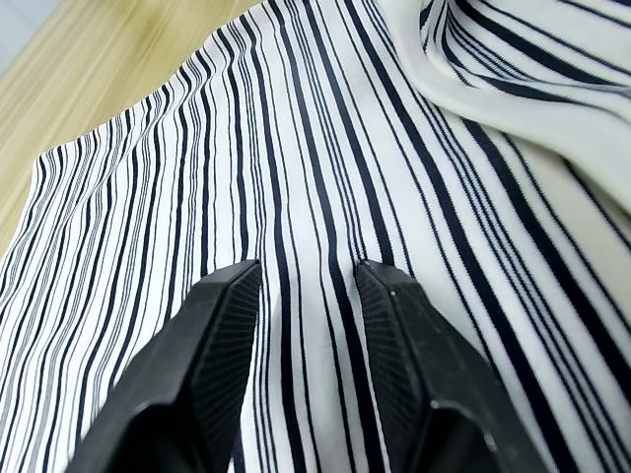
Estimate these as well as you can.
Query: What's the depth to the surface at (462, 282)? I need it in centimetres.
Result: 8.8 centimetres
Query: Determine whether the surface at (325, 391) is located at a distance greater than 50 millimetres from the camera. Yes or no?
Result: Yes
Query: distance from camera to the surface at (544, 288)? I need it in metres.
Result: 0.080 metres
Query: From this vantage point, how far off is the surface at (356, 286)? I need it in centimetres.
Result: 10.3 centimetres
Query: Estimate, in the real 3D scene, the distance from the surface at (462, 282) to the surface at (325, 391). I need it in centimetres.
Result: 5.5 centimetres
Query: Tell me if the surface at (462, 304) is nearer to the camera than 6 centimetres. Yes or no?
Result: No
